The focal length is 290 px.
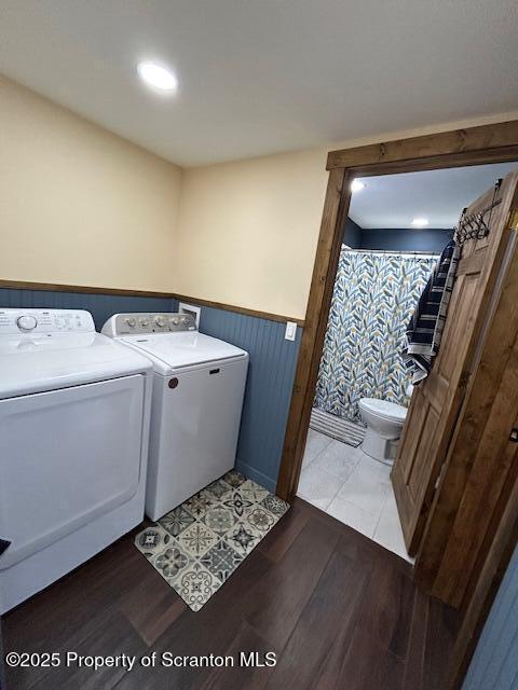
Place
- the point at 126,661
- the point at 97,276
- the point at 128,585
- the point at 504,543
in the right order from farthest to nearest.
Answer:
the point at 97,276, the point at 128,585, the point at 126,661, the point at 504,543

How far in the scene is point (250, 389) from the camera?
2066 millimetres

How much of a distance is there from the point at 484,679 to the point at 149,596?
3.95 ft

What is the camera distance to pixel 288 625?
123 cm

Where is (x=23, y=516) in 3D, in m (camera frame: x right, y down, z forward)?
(-0.87, 0.64, 1.08)

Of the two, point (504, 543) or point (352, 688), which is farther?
point (352, 688)

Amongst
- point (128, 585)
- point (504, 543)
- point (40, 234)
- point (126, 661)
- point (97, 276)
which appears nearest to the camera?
point (504, 543)

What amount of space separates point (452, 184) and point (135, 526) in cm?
295

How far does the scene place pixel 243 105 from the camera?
134cm

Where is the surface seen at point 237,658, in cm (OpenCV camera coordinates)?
(-8, 118, 110)

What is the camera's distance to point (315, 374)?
1.83 meters

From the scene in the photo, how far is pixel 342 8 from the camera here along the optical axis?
2.72 ft

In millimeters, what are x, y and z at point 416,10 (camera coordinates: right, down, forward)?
(434, -926, 806)

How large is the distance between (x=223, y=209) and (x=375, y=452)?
2350mm

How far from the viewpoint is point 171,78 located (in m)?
1.22

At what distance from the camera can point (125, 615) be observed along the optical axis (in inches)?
47.0

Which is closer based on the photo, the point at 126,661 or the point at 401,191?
the point at 126,661

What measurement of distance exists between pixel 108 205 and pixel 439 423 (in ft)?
7.78

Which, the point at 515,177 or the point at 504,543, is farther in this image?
the point at 515,177

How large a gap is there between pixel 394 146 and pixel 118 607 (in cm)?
239

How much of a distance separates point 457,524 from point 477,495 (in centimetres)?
18

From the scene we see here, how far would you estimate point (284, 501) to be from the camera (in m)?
1.93

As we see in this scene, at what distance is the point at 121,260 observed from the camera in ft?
6.81
